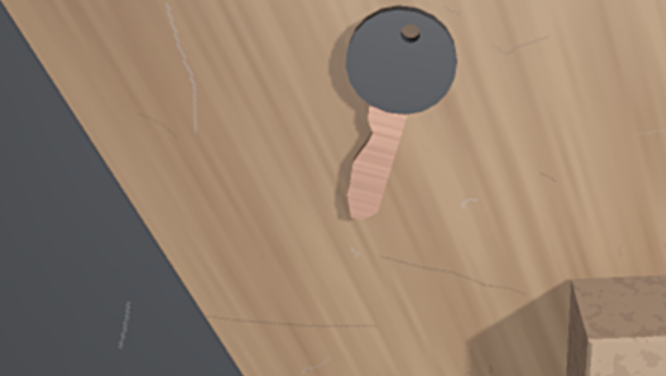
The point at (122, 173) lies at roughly 180 mm from the camera.
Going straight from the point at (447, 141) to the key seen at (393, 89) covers 19 mm.
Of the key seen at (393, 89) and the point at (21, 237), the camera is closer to the key seen at (393, 89).
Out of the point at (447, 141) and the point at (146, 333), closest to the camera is the point at (447, 141).
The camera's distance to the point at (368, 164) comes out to 169 mm.
